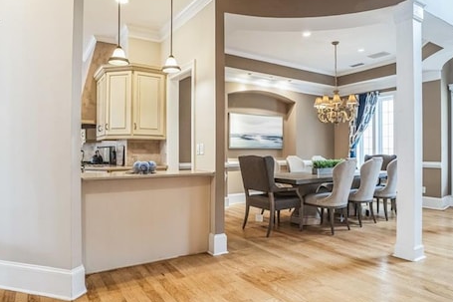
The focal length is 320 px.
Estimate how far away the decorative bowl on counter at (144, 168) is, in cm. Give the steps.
Opposite edges: (132, 167), (156, 167)
True size ~ 25.5 cm
Size in pixels = 156 - 132 = 24 px
Distance = focal length * true size / size in pixels = 320 * 25.5 / 24 = 340.0 cm
